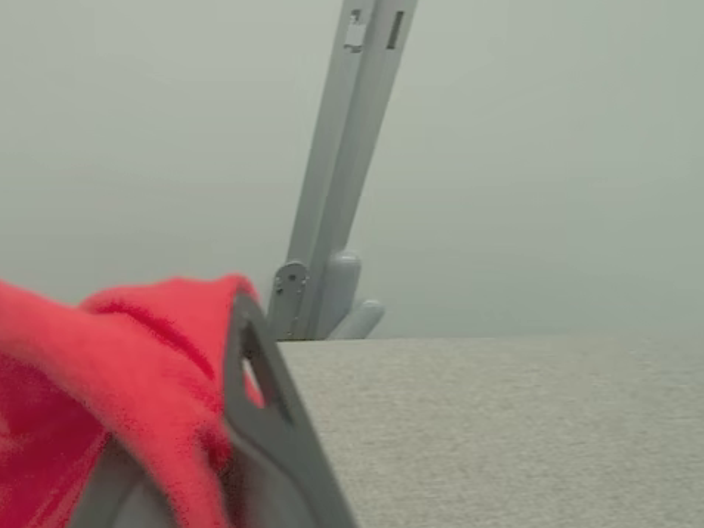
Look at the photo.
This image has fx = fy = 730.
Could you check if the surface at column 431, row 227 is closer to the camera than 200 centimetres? Yes
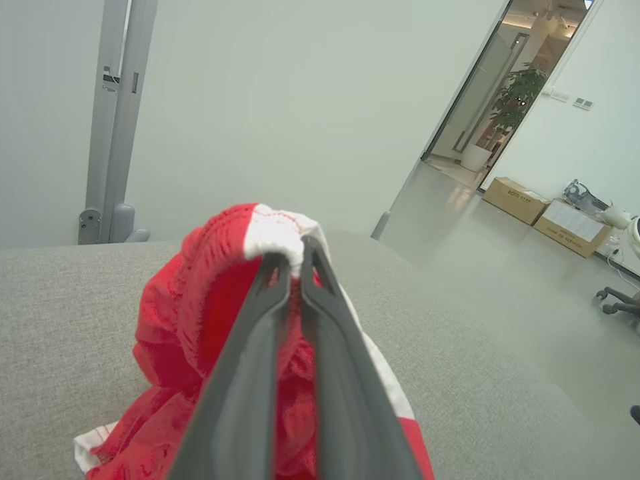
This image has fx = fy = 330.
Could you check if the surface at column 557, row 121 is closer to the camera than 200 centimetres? No
